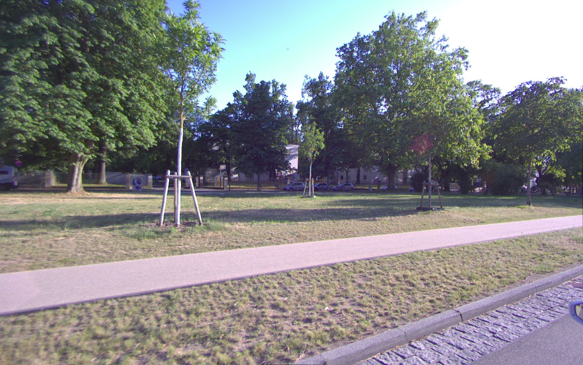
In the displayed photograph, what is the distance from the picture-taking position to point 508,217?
1235 centimetres

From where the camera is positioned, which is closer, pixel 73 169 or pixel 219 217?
pixel 219 217

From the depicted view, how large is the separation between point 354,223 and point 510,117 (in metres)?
13.6

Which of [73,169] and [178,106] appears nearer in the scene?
[178,106]

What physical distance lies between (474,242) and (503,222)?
4.84 m

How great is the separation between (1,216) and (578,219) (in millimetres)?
20409

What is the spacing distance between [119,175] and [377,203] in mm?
43351

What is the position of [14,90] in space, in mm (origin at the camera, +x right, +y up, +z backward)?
(-12503, 4050, -13373)

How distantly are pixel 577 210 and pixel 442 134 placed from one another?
10219mm

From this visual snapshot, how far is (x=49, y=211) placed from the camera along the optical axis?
9757mm

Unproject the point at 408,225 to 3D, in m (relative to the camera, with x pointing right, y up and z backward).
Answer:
(3.56, -1.23, -9.26)

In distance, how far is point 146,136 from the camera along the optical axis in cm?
1932

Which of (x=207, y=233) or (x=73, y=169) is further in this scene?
(x=73, y=169)

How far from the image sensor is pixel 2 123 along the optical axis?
13084mm

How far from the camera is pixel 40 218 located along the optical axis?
344 inches

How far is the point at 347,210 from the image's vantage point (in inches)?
492

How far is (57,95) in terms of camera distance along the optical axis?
16.0 metres

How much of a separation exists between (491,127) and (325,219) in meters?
14.5

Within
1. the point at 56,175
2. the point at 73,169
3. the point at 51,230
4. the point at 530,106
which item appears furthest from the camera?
the point at 56,175

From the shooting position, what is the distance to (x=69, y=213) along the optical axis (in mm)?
9603

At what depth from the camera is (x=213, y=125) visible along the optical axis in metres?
53.2

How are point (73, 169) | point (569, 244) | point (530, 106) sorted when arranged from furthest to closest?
point (73, 169)
point (530, 106)
point (569, 244)

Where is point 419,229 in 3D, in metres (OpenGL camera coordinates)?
(3.61, -1.23, -8.59)
